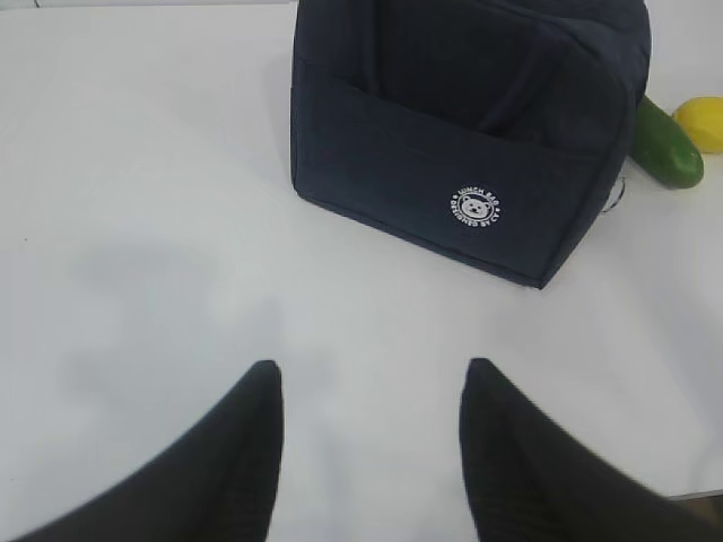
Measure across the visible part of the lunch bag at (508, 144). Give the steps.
Real size ~ 23.5 cm
Opposite edges: (290, 144), (636, 144)
Size in the image = 636 - 290 = 346 px
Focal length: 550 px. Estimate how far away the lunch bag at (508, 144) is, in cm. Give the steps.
Distance = focal length * real size / size in the image = 550 * 23.5 / 346 = 37.4 cm
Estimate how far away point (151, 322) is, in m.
0.38
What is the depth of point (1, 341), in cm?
36.9
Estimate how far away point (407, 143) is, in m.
0.37
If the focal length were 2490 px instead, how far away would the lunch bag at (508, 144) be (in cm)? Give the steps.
Distance = focal length * real size / size in the image = 2490 * 23.5 / 346 = 169.1 cm
